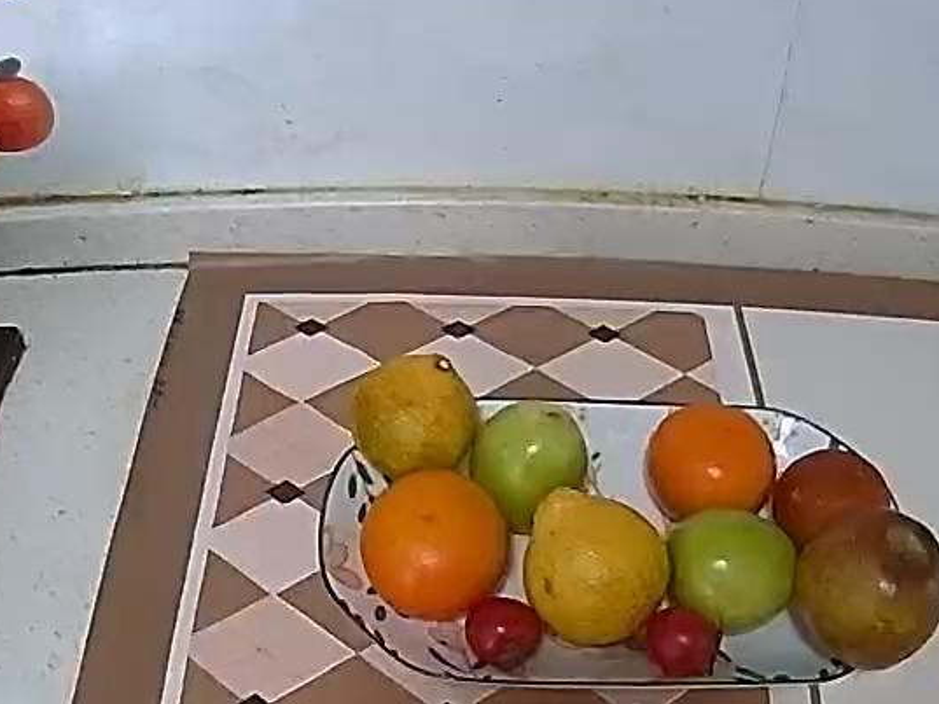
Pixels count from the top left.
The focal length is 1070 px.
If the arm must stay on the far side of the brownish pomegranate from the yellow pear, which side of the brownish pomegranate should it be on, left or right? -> right
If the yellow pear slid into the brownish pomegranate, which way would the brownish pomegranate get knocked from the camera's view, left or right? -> right
